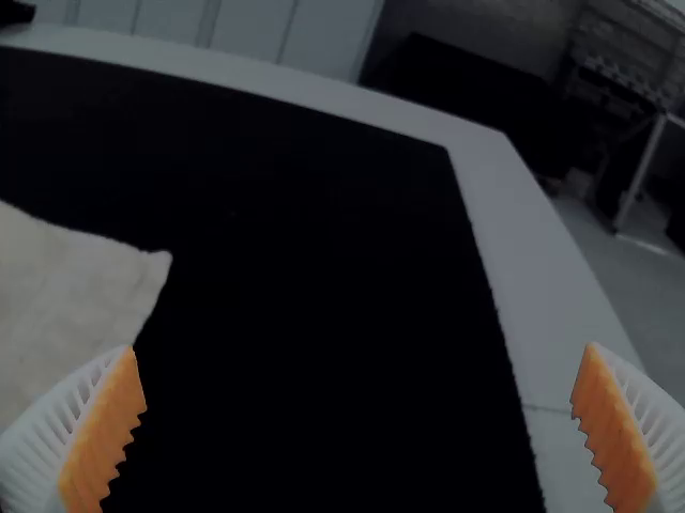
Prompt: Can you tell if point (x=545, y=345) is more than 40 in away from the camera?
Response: No.

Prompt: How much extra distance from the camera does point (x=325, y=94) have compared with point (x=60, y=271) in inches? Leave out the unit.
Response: 24.5

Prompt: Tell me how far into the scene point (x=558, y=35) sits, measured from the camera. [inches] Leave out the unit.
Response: 138.6

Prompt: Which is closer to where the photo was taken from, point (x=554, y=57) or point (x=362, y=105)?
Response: point (x=362, y=105)

